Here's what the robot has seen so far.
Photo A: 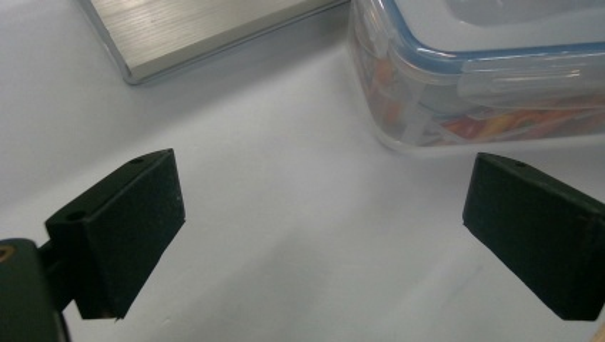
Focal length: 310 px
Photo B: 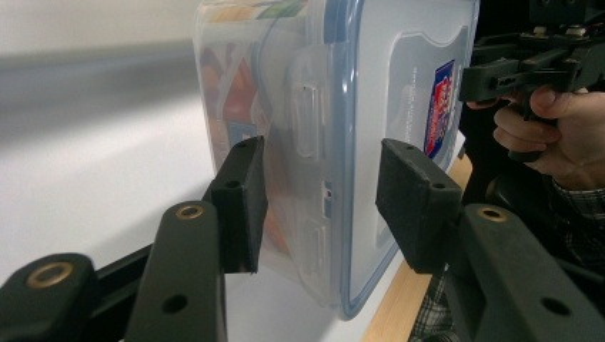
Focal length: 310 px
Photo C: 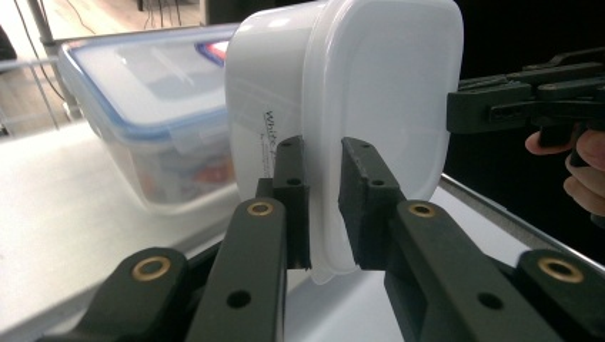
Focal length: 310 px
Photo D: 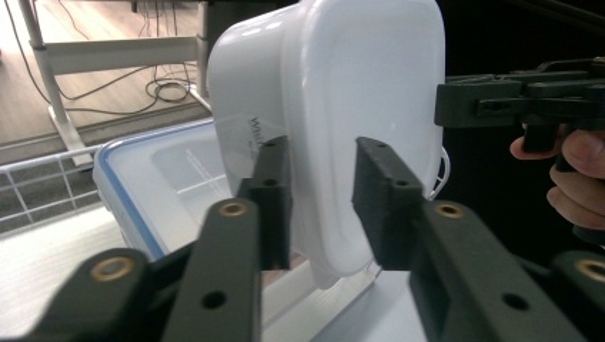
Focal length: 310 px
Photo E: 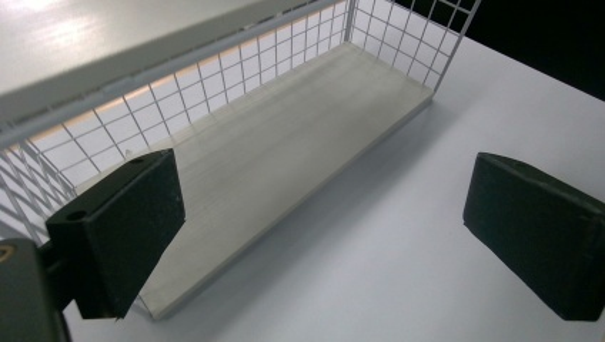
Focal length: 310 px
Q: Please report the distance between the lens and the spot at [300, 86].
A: 38.6 cm
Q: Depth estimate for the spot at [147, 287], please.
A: 23.6 cm
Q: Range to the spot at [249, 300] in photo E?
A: 24.9 cm
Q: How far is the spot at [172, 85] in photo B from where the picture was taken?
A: 22.7 cm
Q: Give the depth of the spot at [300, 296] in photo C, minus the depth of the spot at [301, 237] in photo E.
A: 9.4 cm
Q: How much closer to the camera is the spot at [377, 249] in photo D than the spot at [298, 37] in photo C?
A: 3.5 cm
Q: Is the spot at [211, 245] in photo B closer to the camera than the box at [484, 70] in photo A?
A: yes
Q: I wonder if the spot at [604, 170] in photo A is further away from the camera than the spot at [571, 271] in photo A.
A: yes
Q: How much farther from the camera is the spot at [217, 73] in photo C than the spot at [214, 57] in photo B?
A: 6.5 cm
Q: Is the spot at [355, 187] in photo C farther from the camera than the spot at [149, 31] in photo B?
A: no
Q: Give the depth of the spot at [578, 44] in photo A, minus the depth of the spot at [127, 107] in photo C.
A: -2.8 cm
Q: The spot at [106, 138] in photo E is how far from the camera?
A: 33.8 cm
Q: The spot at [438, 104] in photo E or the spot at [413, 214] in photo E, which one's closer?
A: the spot at [413, 214] in photo E
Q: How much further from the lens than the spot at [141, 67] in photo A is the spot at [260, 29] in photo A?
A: 3.1 cm
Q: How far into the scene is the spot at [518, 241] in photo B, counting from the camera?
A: 6.5 cm
